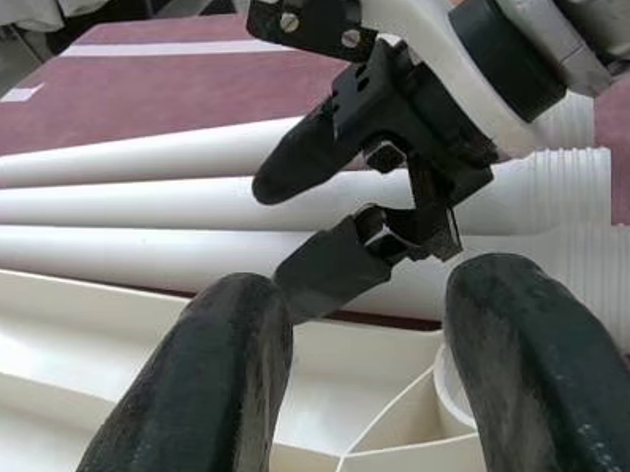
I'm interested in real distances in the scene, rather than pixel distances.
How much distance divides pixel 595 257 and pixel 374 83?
0.372 ft

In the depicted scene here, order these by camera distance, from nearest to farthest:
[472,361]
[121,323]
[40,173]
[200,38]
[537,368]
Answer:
[537,368] → [472,361] → [121,323] → [40,173] → [200,38]

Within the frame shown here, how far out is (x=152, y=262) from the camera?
0.341m

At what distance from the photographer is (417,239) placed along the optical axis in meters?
0.208

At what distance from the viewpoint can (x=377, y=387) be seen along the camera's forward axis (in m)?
0.260

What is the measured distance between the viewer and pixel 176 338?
7.3 centimetres

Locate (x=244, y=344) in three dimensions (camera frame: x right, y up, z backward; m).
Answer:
(-0.008, -0.012, -0.072)

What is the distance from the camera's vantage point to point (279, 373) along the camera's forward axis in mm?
95

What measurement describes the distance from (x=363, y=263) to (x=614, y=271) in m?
0.102

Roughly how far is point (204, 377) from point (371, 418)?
7.74 inches

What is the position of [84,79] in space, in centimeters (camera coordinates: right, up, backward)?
(-23.0, 15.5, -64.5)

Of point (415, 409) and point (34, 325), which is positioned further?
point (34, 325)

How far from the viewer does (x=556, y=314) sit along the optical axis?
7.4 cm

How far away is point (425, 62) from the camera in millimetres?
200

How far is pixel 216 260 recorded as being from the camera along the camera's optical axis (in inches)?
12.60

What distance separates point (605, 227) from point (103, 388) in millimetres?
231

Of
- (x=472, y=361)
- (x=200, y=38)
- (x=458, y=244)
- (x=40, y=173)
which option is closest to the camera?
(x=472, y=361)

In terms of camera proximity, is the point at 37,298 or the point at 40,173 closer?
the point at 37,298

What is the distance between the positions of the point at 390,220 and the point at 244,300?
0.132 meters

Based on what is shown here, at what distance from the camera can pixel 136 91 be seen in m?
0.583

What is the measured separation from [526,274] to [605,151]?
209 millimetres

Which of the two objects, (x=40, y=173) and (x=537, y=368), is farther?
(x=40, y=173)

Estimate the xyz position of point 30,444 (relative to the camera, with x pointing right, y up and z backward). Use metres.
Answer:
(-0.133, -0.097, -0.298)
